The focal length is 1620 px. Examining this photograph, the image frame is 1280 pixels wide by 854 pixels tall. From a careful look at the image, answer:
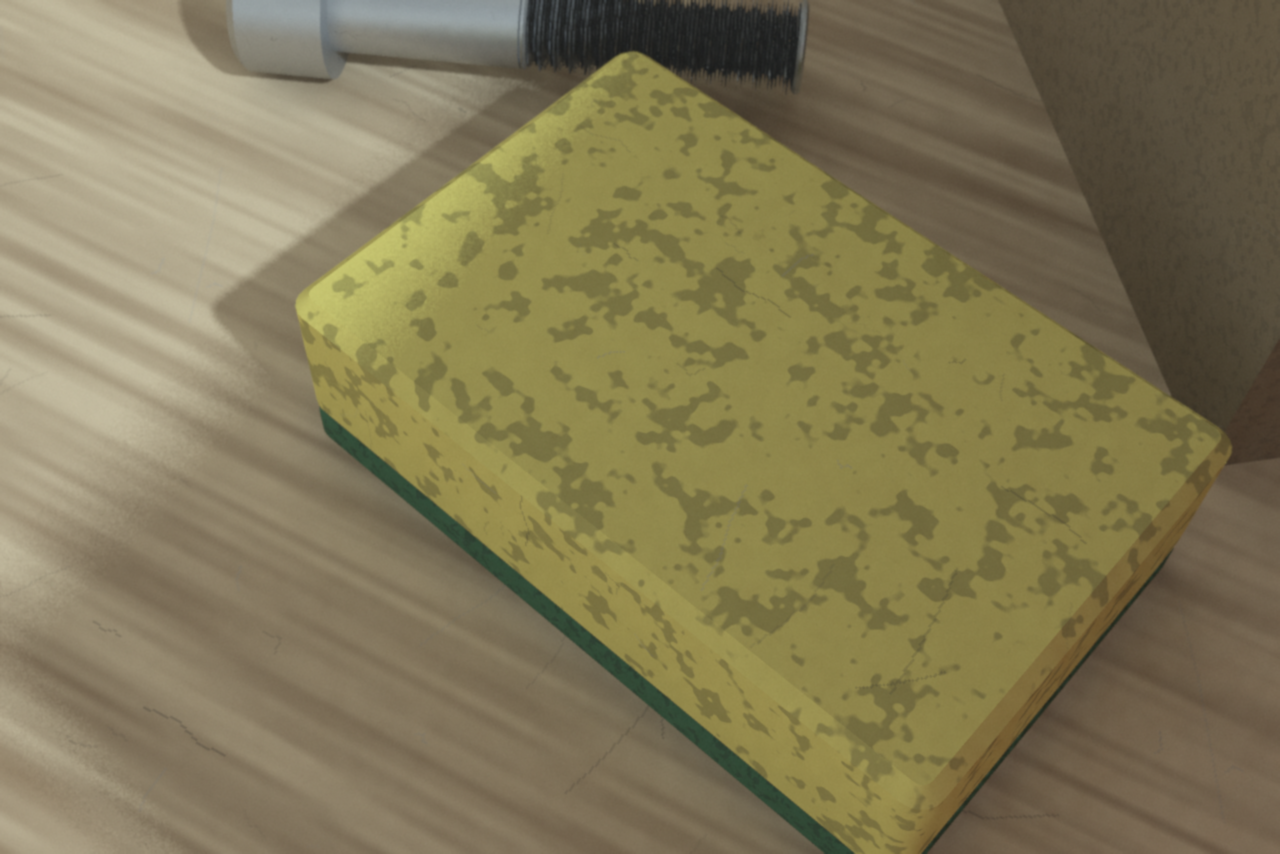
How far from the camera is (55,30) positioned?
0.929 ft

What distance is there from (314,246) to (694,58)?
6.9 centimetres

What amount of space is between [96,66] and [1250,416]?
0.642 ft

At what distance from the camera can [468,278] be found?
21.5cm

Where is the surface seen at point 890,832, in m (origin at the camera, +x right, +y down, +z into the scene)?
(0.029, 0.046, 0.185)

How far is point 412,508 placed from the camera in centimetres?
23.1

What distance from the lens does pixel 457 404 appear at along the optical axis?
203mm

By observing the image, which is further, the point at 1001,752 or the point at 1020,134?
the point at 1020,134

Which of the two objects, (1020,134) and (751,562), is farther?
(1020,134)

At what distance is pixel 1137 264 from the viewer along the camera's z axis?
0.827 feet

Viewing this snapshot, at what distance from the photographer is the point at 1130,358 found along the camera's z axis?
0.25m

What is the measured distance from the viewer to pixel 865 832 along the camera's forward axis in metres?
0.19

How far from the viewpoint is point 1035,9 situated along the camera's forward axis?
279 mm

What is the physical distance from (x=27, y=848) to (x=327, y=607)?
0.05m

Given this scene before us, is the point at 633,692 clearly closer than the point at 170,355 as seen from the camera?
Yes

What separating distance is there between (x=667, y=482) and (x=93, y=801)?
0.273 ft

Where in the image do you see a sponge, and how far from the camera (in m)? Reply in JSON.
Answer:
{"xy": [757, 449], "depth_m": 0.201}

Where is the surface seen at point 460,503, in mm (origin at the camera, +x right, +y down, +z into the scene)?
(-24, 10, 215)
